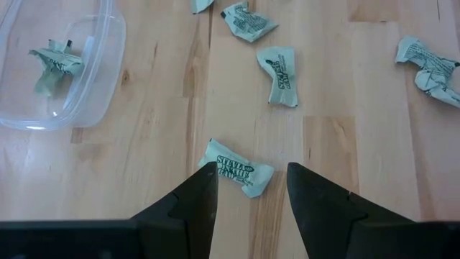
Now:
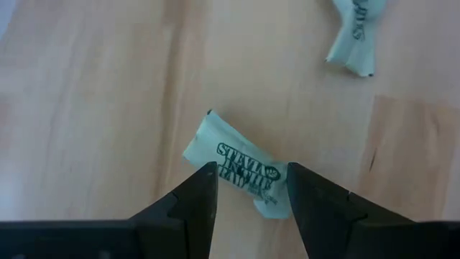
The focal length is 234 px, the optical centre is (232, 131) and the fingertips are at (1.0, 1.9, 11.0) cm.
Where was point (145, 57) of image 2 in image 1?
[175, 115]
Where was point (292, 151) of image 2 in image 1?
[261, 155]
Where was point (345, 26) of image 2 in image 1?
[273, 84]
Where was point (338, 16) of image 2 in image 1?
[272, 79]
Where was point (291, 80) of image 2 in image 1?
[254, 115]
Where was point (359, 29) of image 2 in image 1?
[282, 84]
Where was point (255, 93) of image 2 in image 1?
[235, 126]
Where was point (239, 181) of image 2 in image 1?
[231, 175]
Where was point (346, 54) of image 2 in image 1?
[278, 98]
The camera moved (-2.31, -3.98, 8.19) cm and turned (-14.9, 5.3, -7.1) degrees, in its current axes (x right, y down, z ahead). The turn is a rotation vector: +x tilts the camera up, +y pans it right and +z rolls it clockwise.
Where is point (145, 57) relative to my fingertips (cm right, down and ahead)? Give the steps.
Same point in image 1: (175, 115)
Lens distortion: small
Without the rotation = (175, 115) rotated by (14.9, -5.3, 7.1) degrees = (154, 41)
Parallax in y = 41 − 57 = -16 px
Pixels from centre = 41 − 131 = -90 px
Depth = (focal length × move down − pixels from centre × move ahead) / parallax = (234 × (-3.98) − (-90) × 8.19) / (-16) = (-931.32 − (-737.1)) / (-16) = -194.22 / (-16) = 12.1 cm
Right of the camera = (x − centre x) × depth / focal length = (145 − 232) × 12.1 / 234 = -4.5 cm
Down from the camera = (y − centre y) × depth / focal length = (57 − 131) × 12.1 / 234 = -3.8 cm
Offset = (right, down, depth) − fingertips = (-4.5, -3.8, 12.1) − (1.0, 1.9, 11.0) = (-5.5, -5.7, 1.1) cm
Would the fingertips close on that exact spot? no
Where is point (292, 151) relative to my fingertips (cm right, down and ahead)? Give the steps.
Same point in image 1: (261, 155)
Lens distortion: small
Without the rotation = (261, 155) rotated by (14.9, -5.3, 7.1) degrees = (240, 96)
Parallax in y = 96 − 151 = -55 px
Pixels from centre = 96 − 131 = -35 px
Depth = (focal length × move down − pixels from centre × move ahead) / parallax = (234 × (-3.98) − (-35) × 8.19) / (-55) = (-931.32 − (-286.65)) / (-55) = -644.67 / (-55) = 11.7 cm
Right of the camera = (x − centre x) × depth / focal length = (292 − 232) × 11.7 / 234 = 3.0 cm
Down from the camera = (y − centre y) × depth / focal length = (151 − 131) × 11.7 / 234 = 1.0 cm
Offset = (right, down, depth) − fingertips = (3.0, 1.0, 11.7) − (1.0, 1.9, 11.0) = (2.0, -0.9, 0.7) cm
Would the fingertips close on that exact spot? maybe
